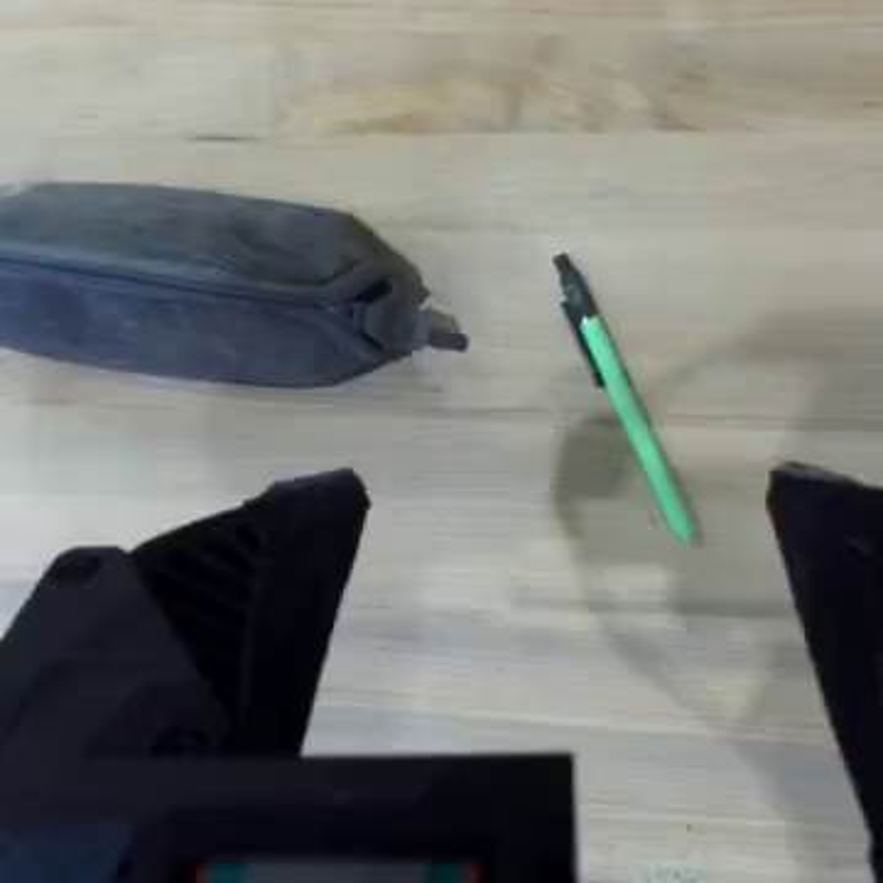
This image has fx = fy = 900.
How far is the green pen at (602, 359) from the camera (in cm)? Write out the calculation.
Actual span ≈ 14.6 cm
Endpoints: (556, 259), (688, 544)
Span in pixels = √((688 − 556)² + (544 − 259)²) = 314 px
Depth = focal length × actual span / span in pixels = 900 × 14.6 / 314 = 41.8 cm
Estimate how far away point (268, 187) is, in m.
0.443
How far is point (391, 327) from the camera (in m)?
0.408
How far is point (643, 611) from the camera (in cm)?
42.5
